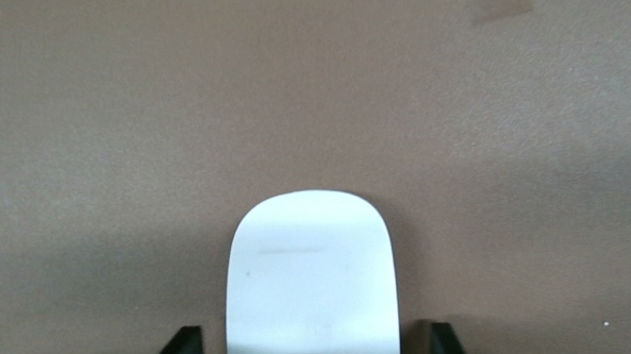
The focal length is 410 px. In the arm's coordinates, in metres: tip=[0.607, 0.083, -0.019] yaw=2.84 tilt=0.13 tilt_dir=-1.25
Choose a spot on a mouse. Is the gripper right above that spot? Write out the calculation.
Mouse: at (315, 314)
Spot straight below the gripper: (317, 334)
Gap right in the picture ≈ 0.003 m
Gap up in the picture ≈ 0.015 m
Picture right, in the arm's axes = (cos(yaw), sin(yaw)) = (cos(2.84), sin(2.84)) = (-0.955, 0.297)
Picture up, in the arm's axes = (-sin(yaw), cos(yaw)) = (-0.297, -0.955)
Move = gap right · picture right + gap up · picture up = 0.003 · (-0.955, 0.297) + 0.015 · (-0.297, -0.955) = (-0.007, -0.013) m
Goal = tip + move = (0.607, 0.083) + (-0.007, -0.013) = (0.600, 0.070) m
Length of the move = √((-0.007)² + (-0.013)²) = 0.015 m
Lined up (within 0.02 m)? 0.015 < 0.02, so yes
